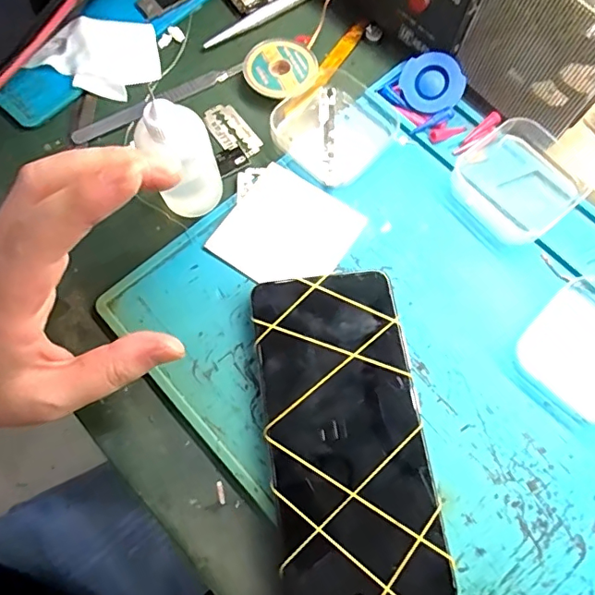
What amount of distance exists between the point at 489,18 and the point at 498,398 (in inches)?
8.06

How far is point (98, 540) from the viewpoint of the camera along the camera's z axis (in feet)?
1.47

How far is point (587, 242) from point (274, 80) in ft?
0.67

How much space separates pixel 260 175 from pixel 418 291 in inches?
4.48

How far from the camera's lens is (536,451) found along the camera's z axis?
25.5cm

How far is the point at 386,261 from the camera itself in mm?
287

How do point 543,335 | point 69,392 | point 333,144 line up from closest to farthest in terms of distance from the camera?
point 69,392 < point 543,335 < point 333,144

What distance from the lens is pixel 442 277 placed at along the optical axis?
0.29 metres

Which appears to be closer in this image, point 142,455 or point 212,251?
point 142,455

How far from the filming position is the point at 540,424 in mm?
260

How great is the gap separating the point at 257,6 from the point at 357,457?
29.2 centimetres

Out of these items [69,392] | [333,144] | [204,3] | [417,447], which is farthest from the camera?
[204,3]

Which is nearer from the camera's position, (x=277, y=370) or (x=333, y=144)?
(x=277, y=370)

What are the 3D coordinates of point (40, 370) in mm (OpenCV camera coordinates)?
(-109, 31, 217)

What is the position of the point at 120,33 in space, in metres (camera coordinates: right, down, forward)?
(-0.112, -0.167, 0.327)

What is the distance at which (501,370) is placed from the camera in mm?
269

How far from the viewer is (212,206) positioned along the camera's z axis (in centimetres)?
29.5

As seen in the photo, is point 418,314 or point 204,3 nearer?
point 418,314

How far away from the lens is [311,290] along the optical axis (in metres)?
0.27

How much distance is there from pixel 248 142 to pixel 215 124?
2.3cm

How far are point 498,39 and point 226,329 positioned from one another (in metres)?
0.22

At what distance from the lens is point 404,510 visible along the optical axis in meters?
0.23

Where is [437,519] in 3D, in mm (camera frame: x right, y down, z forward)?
(64, 101, 234)
